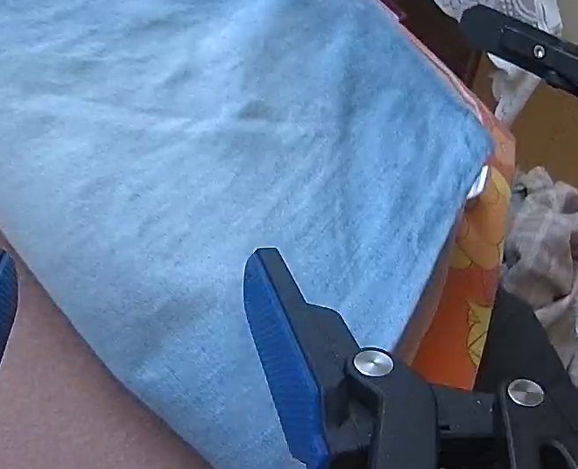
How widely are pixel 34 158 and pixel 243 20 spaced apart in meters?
0.11

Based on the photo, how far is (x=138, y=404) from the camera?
0.475 feet

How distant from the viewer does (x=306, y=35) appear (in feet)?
0.75

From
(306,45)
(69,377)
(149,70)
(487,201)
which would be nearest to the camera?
(69,377)

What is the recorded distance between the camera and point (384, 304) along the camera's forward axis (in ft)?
0.61

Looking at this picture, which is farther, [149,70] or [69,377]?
[149,70]

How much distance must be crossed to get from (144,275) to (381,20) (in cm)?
20.9

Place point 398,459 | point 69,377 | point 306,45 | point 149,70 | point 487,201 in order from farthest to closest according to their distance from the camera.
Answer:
point 487,201 > point 306,45 > point 149,70 > point 69,377 > point 398,459

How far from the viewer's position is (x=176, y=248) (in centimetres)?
14.9

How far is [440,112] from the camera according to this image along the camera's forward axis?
26.1cm

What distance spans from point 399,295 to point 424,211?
3.8cm

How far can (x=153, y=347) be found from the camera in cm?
13.8

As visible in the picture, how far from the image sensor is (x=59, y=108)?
143 mm

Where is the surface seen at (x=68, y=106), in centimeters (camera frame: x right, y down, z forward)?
(-6.4, -3.7, 14.6)

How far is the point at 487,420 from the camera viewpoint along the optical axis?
0.08 meters

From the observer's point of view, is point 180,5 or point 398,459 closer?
point 398,459

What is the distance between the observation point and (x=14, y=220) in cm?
13.2

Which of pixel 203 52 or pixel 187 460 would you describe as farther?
pixel 203 52

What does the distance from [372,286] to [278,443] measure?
66mm

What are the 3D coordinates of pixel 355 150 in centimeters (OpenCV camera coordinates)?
(2.7, -3.2, 21.1)

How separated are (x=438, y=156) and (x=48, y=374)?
0.594 feet

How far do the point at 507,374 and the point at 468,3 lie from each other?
0.56 m

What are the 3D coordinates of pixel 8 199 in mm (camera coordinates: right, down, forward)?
(-75, -8, 131)
